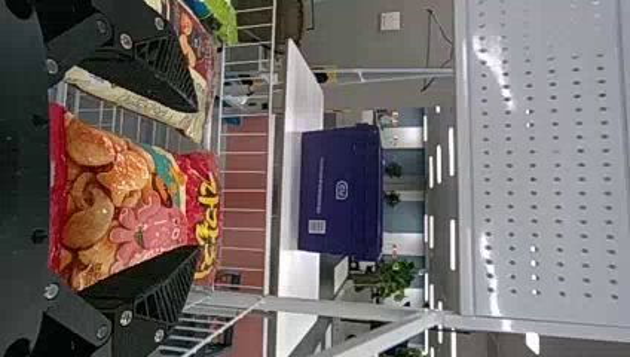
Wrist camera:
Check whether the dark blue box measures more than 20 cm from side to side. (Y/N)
Y
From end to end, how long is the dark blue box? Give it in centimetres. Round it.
50 cm
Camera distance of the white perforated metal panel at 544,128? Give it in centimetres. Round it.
37 cm
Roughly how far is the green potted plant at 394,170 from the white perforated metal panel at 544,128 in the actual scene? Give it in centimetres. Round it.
965 cm
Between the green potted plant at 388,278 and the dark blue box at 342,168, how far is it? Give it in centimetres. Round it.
793 cm
